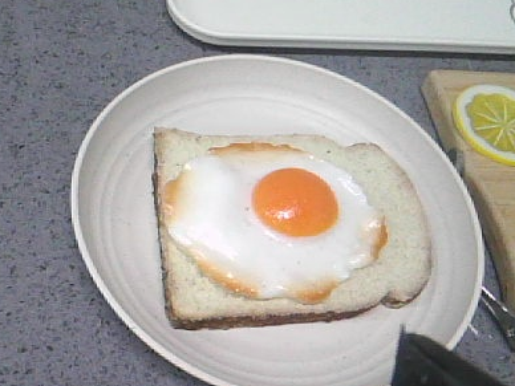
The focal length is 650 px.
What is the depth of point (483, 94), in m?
0.385
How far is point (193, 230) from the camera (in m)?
0.297
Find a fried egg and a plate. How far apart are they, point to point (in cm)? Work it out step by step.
Fried egg: at (274, 220), depth ≈ 30.4 cm
Plate: at (336, 362), depth ≈ 29.3 cm
Gap in the image plane ≈ 6.9 cm
Depth gap = 30.4 - 29.3 = 1.1 cm
Straight-line distance = √(gap in the image plane² + depth gap²) = √(6.9² + 1.1²) = 7.0 cm
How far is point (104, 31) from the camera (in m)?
0.396
